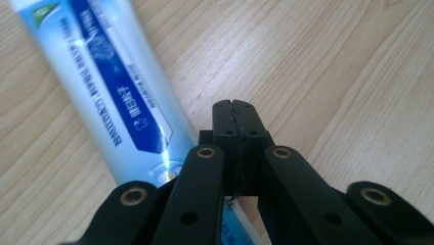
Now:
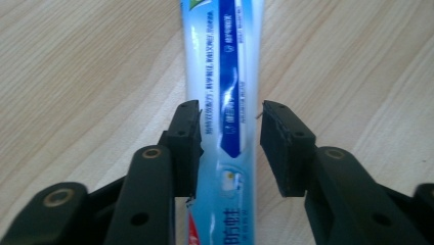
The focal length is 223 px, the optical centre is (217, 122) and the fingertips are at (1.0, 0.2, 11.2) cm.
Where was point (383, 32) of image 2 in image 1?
[330, 34]
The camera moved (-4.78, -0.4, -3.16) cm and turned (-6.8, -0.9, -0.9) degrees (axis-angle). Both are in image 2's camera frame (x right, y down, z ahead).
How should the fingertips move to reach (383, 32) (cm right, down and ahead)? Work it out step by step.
Same point in image 1: (330, 34)
Lens distortion: small
With the camera's turn undone = (330, 34) rotated by (6.8, 0.9, 0.9) degrees = (343, 3)
Shift in x = 343 − 383 = -40 px
Pixels from centre = 343 − 217 = 126 px
Depth = (focal length × move right − pixels from centre × move ahead) / shift = (223 × (-4.78) − 126 × (-3.16)) / (-40) = (-1065.94 − (-398.16)) / (-40) = -667.78 / (-40) = 16.7 cm
Right of the camera ≈ 12.6 cm
Down from the camera ≈ -6.9 cm
Offset = (right, down, depth) − fingertips = (12.6, -6.9, 16.7) − (1.0, 0.2, 11.2) = (11.6, -7.1, 5.5) cm
Would the fingertips close on that exact spot? no
